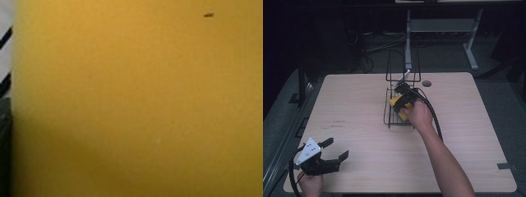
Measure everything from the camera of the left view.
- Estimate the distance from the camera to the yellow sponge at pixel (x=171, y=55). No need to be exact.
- About 3 in.
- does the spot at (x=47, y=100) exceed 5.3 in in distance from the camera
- No.
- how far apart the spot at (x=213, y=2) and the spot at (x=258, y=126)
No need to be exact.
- About 1 in.
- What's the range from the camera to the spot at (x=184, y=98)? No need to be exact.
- About 3 in.
